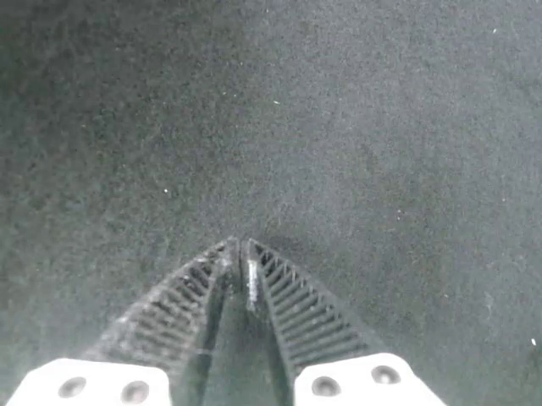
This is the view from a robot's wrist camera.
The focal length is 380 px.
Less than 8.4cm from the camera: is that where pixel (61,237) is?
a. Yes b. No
b
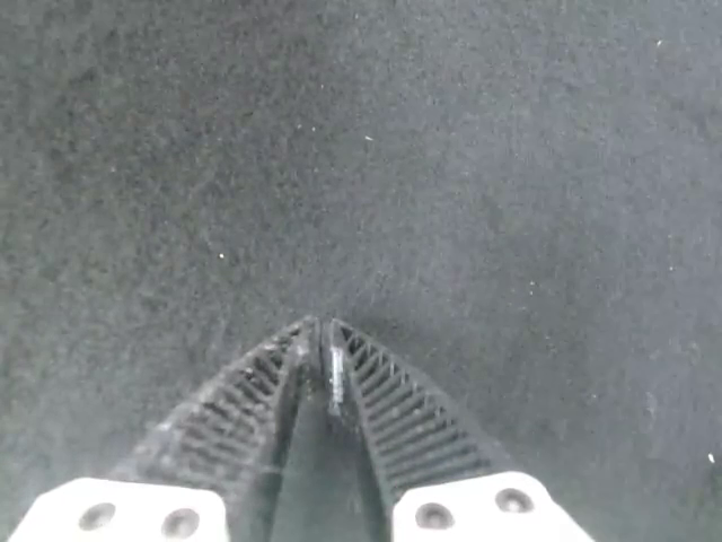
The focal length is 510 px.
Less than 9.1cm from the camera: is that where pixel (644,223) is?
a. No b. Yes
a
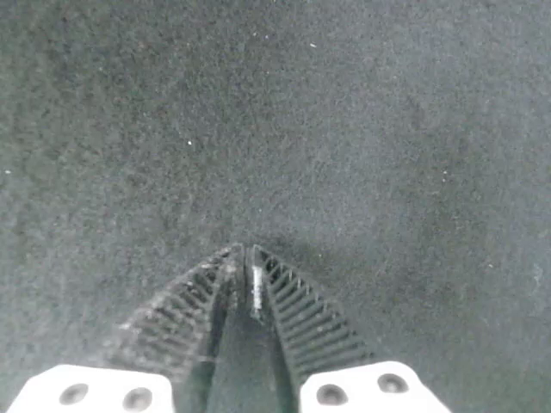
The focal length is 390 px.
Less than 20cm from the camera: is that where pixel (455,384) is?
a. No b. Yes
b
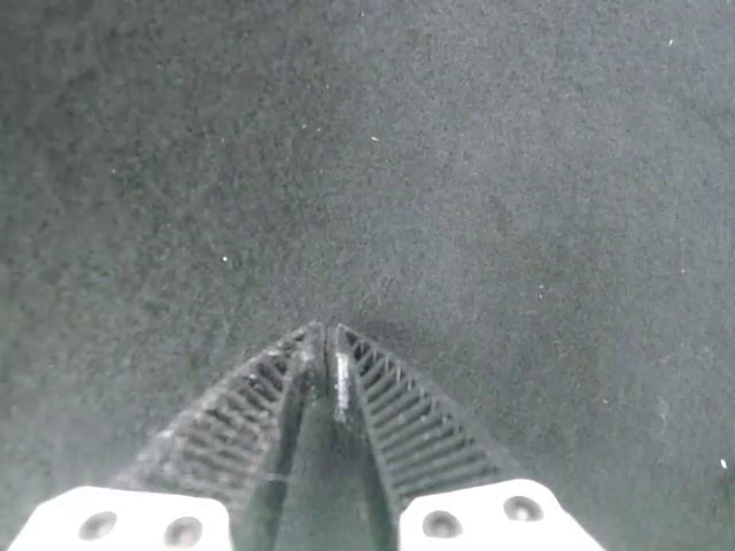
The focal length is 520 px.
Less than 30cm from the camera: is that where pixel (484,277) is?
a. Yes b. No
a
